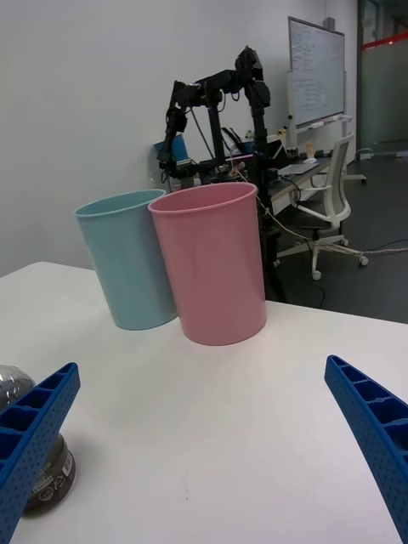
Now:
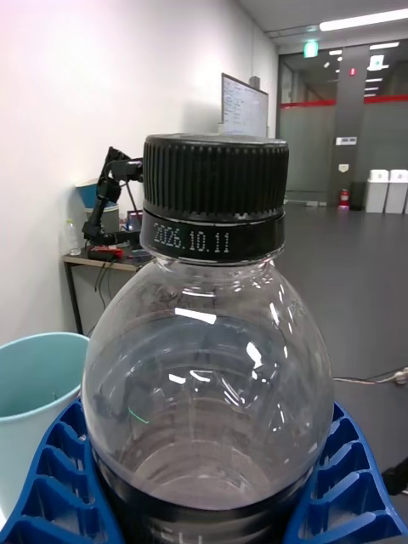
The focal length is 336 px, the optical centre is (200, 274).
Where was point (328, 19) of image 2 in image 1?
out of view
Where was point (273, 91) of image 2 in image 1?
[352, 31]
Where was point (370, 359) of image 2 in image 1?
out of view
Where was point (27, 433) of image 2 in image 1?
[120, 226]
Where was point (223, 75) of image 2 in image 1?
[289, 18]
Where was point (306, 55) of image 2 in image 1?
out of view
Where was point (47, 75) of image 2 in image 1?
[122, 43]
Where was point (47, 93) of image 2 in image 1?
[123, 60]
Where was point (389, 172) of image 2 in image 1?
out of view
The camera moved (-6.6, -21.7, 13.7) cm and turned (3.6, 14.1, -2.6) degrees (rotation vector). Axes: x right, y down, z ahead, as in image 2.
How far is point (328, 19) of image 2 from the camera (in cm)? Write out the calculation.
Same point in image 1: out of view, so can't triangulate
Estimated depth ≈ 472.5 cm
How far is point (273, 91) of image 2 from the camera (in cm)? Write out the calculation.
Same point in image 1: (352, 31)
Lens distortion: too large to triangulate
Estimated depth ≈ 571.1 cm
